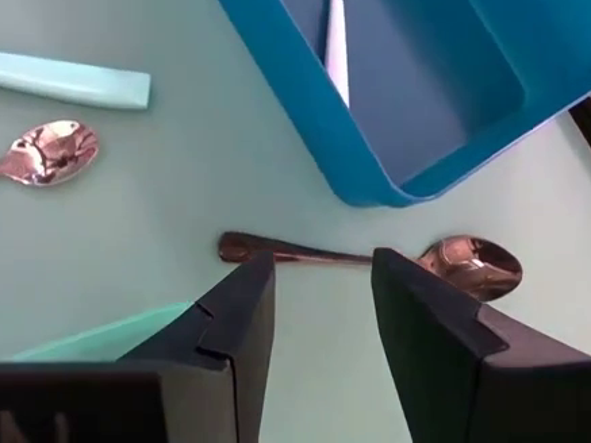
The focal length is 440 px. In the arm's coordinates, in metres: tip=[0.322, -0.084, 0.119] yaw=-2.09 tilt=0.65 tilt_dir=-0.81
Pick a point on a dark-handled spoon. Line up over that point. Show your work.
Dark-handled spoon: at (456, 261)
Where the gripper would land: (261, 296)
Offset right in the image ≈ 0.107 m
Offset up in the image ≈ 0.020 m
Image right, in the arm's axes = (cos(yaw), sin(yaw)) = (cos(-2.09), sin(-2.09)) = (-0.496, -0.868)
Image up, in the arm's axes = (-sin(yaw), cos(yaw)) = (0.868, -0.496)
Move = offset right × image right + offset up × image up = 0.107 × (-0.496, -0.868) + 0.020 × (0.868, -0.496) = (-0.036, -0.103) m
Target = tip + move = (0.322, -0.084) + (-0.036, -0.103) = (0.286, -0.187) m
Length of the move = √((-0.036)² + (-0.103)²) = 0.109 m
Lined up before moving (within 0.02 m)? 0.109 ≥ 0.02, so no
